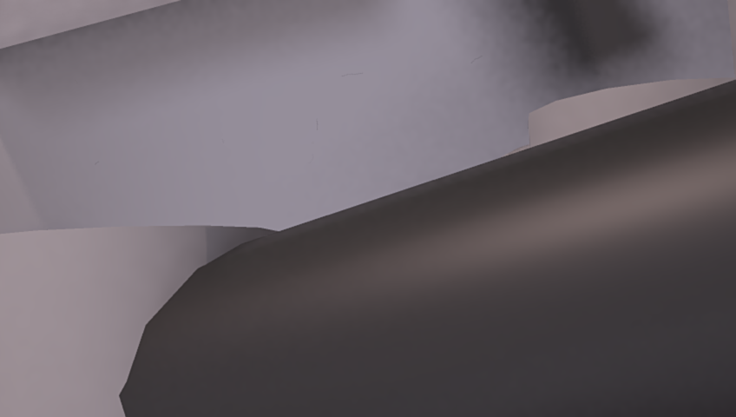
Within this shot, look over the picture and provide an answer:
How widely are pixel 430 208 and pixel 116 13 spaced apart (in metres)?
0.393

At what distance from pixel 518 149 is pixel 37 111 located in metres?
0.310

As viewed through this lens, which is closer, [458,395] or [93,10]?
[458,395]

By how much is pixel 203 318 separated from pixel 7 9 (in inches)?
13.41

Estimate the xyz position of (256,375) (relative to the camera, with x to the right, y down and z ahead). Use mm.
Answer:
(-29, 43, 210)

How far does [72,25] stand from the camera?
20.91 inches

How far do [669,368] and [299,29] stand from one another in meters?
0.416

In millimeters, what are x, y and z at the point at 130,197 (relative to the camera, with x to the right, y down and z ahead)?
(-153, -7, 528)

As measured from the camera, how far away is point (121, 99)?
0.534 m

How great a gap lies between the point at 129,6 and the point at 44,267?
33.8 cm

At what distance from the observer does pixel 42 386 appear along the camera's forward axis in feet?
0.746

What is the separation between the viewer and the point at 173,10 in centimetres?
54.1

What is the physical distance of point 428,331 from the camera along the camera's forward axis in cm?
19.0

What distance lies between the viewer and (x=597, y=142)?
0.192m

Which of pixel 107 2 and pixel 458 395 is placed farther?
pixel 107 2

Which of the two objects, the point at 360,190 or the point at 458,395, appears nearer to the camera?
the point at 458,395

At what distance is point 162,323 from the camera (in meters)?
0.230

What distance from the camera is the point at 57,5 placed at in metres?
0.495

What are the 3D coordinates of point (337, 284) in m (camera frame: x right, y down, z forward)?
(-0.008, 0.019, 0.205)

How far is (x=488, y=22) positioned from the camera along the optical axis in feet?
1.804

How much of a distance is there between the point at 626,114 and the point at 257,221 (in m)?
0.277
